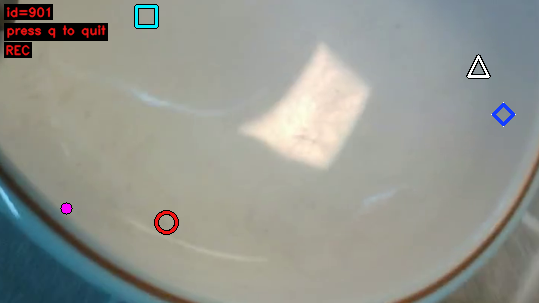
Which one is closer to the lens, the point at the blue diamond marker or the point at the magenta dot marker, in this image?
The point at the magenta dot marker.
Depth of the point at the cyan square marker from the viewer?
129 mm.
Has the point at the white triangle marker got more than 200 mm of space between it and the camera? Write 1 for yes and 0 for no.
0
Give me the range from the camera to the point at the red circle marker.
113 mm.
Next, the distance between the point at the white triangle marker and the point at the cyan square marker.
68 mm.
